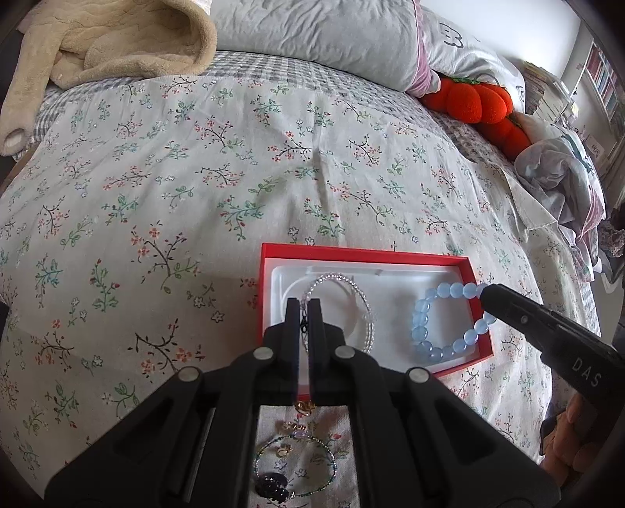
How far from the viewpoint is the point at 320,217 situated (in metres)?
0.232

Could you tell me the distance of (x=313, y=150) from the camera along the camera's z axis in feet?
1.042

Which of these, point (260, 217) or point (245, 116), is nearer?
point (260, 217)

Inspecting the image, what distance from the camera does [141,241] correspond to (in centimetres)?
18.1

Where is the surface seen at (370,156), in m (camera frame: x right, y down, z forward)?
(0.102, -0.134, 0.335)

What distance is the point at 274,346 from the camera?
8.5cm

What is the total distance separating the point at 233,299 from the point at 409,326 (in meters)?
0.135

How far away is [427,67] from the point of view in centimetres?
45.6

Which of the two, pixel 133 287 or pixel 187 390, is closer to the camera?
pixel 187 390

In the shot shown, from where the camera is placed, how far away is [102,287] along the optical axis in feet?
0.490

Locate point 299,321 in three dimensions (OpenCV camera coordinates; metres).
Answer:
(-0.001, 0.032, 0.100)

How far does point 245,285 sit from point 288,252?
5.6 centimetres

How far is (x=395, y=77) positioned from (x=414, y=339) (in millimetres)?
622

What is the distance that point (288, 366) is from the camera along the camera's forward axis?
7.4 centimetres

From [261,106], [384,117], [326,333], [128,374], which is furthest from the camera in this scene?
[384,117]

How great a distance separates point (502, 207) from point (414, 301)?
0.403 metres

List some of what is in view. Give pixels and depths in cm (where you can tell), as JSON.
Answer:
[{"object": "bed", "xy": [195, 188], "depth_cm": 23.2}, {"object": "red box", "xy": [363, 258], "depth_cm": 16.6}, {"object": "thin dark-beaded chain", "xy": [297, 461]}]

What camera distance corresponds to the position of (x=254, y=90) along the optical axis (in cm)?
30.3
